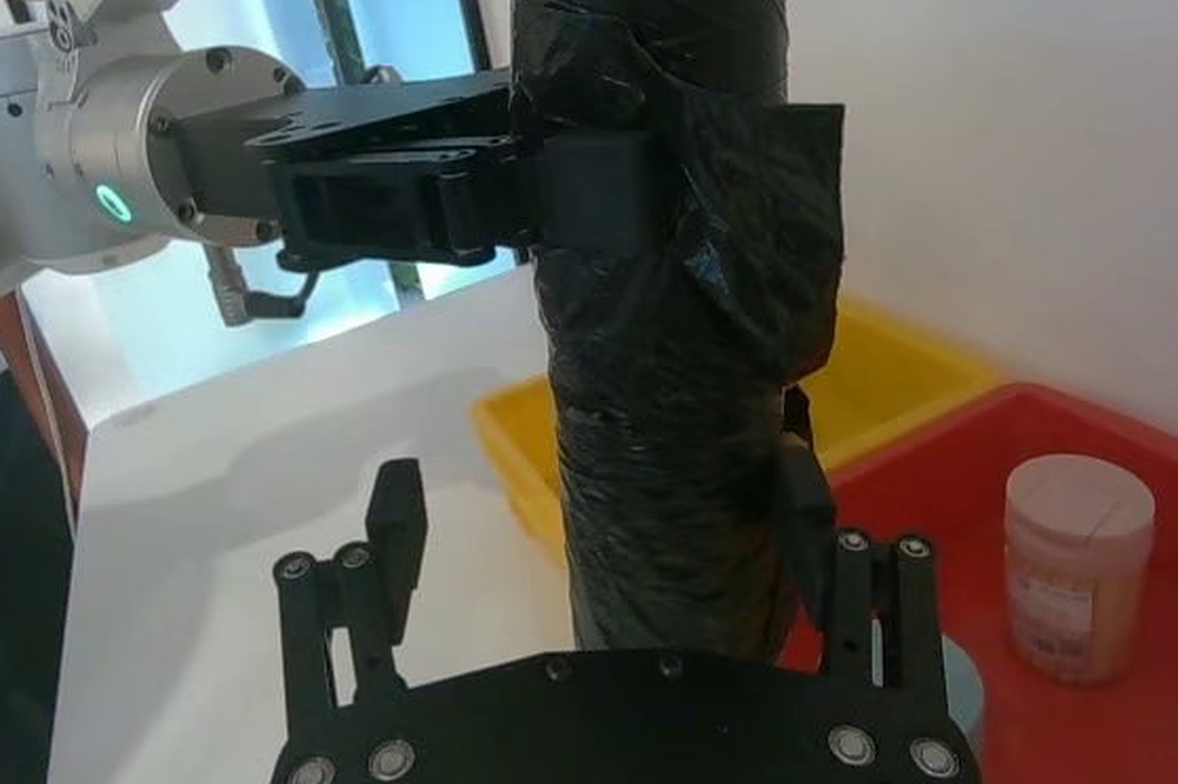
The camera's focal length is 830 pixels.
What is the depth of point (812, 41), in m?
0.490
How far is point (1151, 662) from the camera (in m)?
0.325
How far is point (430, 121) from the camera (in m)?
0.165
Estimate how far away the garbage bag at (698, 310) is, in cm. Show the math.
True span: about 5.2 cm
Edge pixels: (544, 327), (837, 295)
Apparent span = sqrt((837 - 544)^2 + (327 - 295)^2) = 295 px
Distance from the camera = focal length * true span / apparent span = 830 * 5.2 / 295 = 14.6 cm
